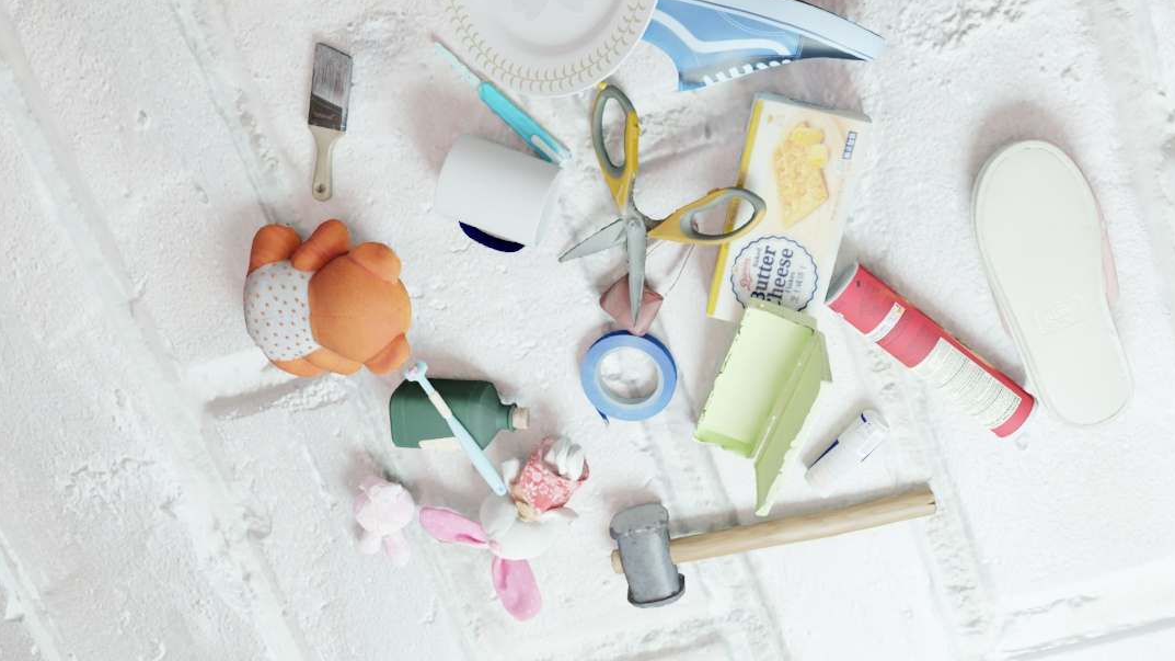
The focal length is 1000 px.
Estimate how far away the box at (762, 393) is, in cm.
92.5
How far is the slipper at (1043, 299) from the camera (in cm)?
90.1
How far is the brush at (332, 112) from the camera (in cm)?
95.9
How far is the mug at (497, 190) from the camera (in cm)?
93.4
